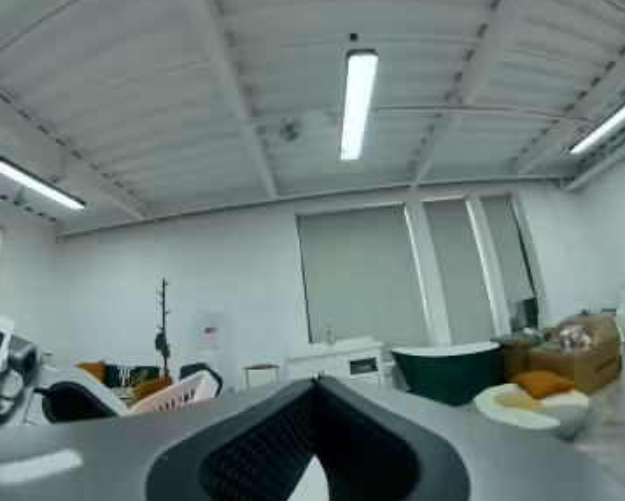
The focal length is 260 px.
**Question:** Quick sanity check: the spot at column 370, row 261 more than 100 centimeters out from the camera? Yes or no?
**Answer:** Yes.

**Question:** Please report the distance between the lens and the spot at column 130, row 393. Use a full sentence.
**Answer:** The spot at column 130, row 393 sits 231 centimeters from the camera.

**Question:** Of the two, the spot at column 331, row 13 and the spot at column 429, row 130, which is closest to the camera? Use a full sentence.
**Answer:** Between the spot at column 331, row 13 and the spot at column 429, row 130, the one closer to the camera is the spot at column 331, row 13.

